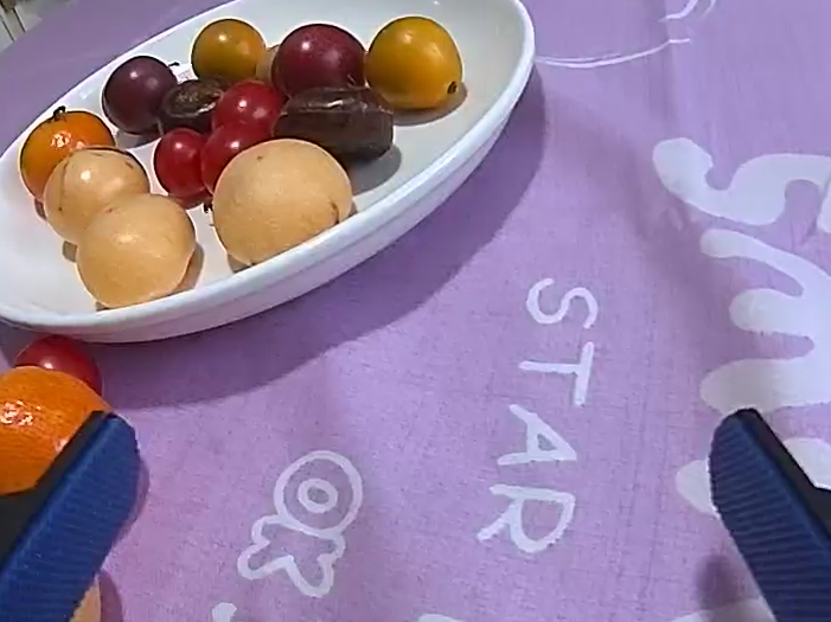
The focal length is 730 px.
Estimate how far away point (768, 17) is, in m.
0.313
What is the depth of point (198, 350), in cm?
23.1
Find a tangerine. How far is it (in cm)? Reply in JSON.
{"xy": [29, 410], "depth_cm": 16.2}
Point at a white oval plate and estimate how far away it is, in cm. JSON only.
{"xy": [16, 265], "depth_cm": 26.9}
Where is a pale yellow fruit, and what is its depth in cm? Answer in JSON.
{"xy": [279, 196], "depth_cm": 22.4}
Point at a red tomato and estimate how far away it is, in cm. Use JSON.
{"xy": [180, 153], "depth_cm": 27.7}
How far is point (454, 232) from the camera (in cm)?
24.4
